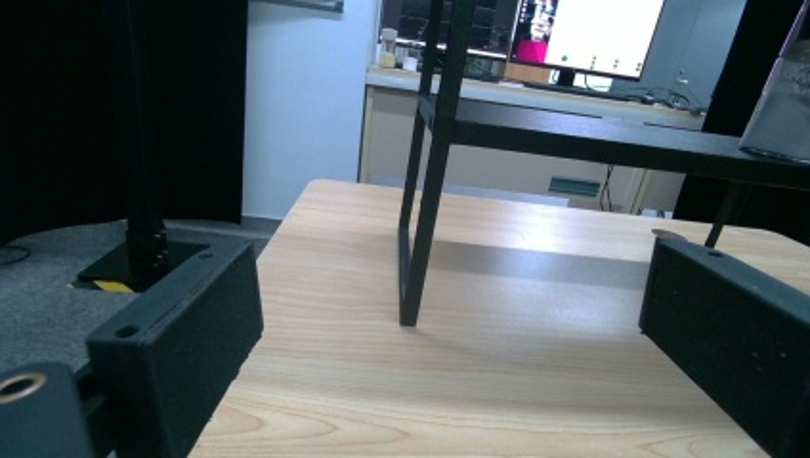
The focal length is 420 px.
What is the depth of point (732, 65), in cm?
133.8
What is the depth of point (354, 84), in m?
1.56
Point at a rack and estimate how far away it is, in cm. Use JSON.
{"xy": [484, 124], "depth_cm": 27.0}
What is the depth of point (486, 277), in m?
0.42
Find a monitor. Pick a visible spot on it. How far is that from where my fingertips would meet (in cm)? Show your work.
Where the fingertips would meet: pixel (443, 252), depth ≈ 11.2 cm
Monitor: pixel (585, 37), depth ≈ 184.5 cm
Ahead = object depth - fingertip depth = 184.5 - 11.2 = 173.3 cm
Right of the fingertips ≈ 80.7 cm
Down from the fingertips ≈ -86.6 cm
Distance = √(ahead² + right² + down²) = √(173.3² + 80.7² + (-86.6)²) = 209.9 cm
